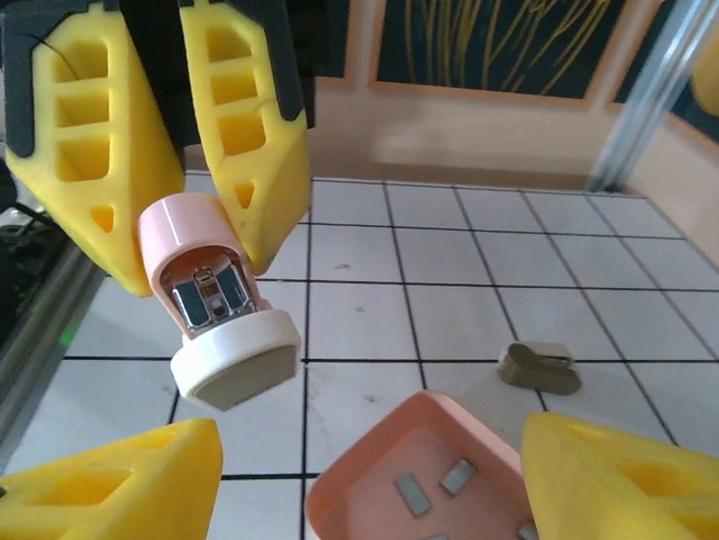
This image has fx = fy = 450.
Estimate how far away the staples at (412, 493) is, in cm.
29.3
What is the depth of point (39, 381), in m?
0.35
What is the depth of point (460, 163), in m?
0.70
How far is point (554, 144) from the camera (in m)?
0.69
